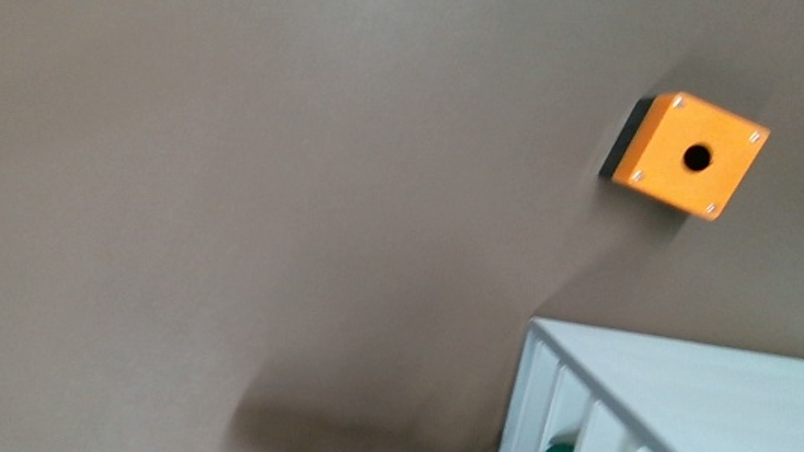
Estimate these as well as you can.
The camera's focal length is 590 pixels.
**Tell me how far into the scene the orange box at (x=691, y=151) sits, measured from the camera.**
Around 445 mm.

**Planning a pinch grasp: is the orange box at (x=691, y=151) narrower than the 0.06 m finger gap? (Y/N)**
N

